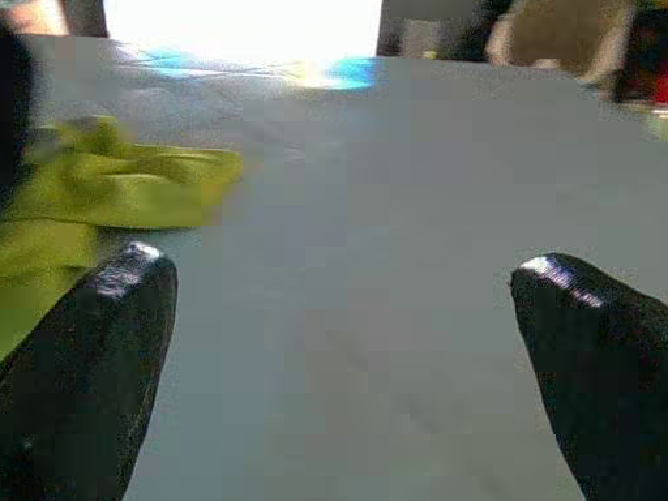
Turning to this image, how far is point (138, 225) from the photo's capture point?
265 millimetres

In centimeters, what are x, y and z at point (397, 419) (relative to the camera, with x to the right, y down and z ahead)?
(1.9, 5.3, 16.7)

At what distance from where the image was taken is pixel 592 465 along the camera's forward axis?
0.080 metres

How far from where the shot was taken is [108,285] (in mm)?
76

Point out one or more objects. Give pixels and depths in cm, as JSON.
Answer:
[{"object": "yellow-green cloth", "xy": [98, 188], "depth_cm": 26.0}]

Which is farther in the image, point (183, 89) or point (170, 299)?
point (183, 89)

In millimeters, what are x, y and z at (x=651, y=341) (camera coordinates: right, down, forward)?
(41, 12, 71)

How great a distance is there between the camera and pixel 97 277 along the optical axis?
0.262 ft

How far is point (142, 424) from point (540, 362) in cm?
6.7

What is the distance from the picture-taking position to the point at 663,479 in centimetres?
6.9

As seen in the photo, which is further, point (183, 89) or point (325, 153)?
point (183, 89)

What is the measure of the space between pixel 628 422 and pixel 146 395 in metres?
0.068

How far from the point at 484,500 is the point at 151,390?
3.74 inches

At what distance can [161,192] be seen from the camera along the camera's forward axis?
278 mm

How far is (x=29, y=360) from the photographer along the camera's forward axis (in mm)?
64

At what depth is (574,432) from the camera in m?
0.084

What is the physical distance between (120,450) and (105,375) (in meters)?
0.012

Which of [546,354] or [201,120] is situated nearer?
[546,354]
